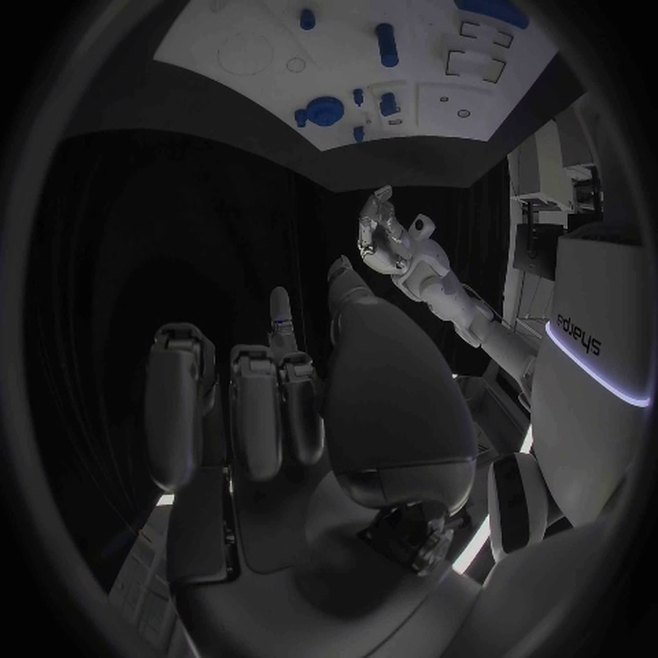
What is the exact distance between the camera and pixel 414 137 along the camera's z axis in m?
0.288

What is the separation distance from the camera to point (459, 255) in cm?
110.9

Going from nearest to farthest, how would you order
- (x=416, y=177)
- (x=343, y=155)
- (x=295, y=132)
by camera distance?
(x=295, y=132)
(x=343, y=155)
(x=416, y=177)

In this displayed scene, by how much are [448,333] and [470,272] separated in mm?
426

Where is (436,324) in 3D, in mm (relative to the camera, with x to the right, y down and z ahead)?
(811, -23, 1194)

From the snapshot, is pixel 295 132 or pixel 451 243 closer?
pixel 295 132

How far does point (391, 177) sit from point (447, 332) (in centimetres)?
107.2

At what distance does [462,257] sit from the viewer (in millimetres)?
1108

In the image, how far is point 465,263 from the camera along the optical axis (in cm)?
111.8

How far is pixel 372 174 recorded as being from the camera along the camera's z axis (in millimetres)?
549

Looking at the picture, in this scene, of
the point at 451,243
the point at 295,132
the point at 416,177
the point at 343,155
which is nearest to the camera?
the point at 295,132

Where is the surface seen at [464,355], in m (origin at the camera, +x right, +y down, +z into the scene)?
(1.124, 0.179, 1.233)

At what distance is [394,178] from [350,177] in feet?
0.539

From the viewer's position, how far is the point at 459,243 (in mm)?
1081

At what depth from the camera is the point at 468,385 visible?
87.54 inches

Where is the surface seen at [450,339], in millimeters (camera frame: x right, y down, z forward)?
(980, 70, 1243)

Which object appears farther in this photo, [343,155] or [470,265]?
[470,265]

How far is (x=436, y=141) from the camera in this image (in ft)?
0.925

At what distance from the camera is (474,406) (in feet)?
7.543

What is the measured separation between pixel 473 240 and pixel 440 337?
653 millimetres

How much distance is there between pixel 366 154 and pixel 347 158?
56 millimetres

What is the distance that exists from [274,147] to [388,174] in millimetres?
403
